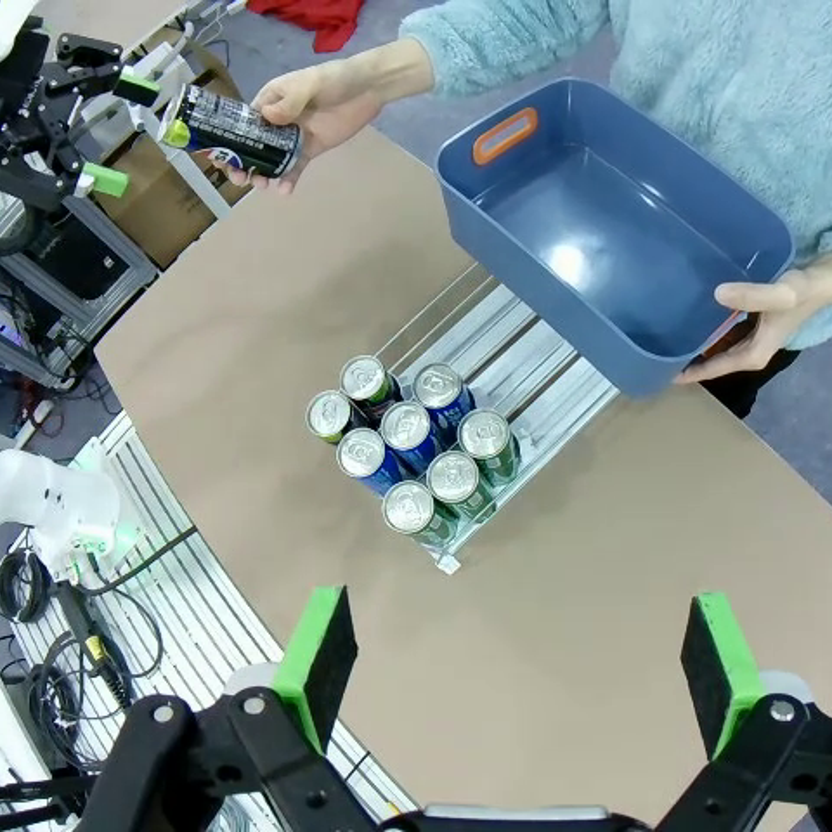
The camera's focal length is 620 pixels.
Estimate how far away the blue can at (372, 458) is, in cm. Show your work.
Real span ≈ 4.7 cm
Endpoints: (350, 475), (386, 448)
Apparent span = √((386 − 350)² + (475 − 448)²) = 45 px
Depth = focal length × real span ÷ apparent span = 620 × 4.7 ÷ 45 = 64.8 cm
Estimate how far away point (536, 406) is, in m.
0.757
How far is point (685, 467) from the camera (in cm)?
72.2
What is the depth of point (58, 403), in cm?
188.0
